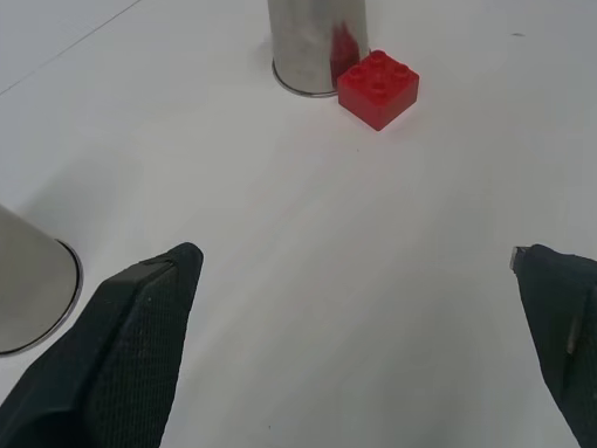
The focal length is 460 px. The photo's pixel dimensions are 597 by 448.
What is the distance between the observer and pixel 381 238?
0.216 metres

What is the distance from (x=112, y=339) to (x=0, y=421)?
0.050 feet

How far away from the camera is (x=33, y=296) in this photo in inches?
8.14

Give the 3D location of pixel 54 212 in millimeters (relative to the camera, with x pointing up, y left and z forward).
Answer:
(6, 129, 249)

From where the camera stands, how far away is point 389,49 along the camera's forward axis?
277mm

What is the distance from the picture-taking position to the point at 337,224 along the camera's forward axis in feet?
0.733

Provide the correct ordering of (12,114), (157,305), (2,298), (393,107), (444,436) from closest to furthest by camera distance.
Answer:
(157,305) < (444,436) < (2,298) < (393,107) < (12,114)

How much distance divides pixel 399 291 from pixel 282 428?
0.243 ft

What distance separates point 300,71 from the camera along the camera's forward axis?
0.259 metres

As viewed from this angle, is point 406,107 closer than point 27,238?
No

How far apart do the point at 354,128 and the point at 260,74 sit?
0.239 feet

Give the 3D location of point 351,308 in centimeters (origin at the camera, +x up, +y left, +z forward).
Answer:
(-3.7, -2.3, 20.1)

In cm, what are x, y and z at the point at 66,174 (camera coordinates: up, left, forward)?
(2.7, 12.9, 26.0)

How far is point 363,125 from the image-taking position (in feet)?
0.823

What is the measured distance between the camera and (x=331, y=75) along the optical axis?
0.258 m

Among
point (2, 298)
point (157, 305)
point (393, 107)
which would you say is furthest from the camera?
point (393, 107)

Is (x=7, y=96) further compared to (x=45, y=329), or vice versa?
(x=7, y=96)

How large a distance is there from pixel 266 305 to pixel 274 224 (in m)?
0.042

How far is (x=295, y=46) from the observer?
0.808 ft

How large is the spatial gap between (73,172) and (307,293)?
5.97 inches

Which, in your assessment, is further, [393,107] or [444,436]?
[393,107]

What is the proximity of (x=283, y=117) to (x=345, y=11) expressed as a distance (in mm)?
65

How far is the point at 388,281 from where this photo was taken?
0.671 ft
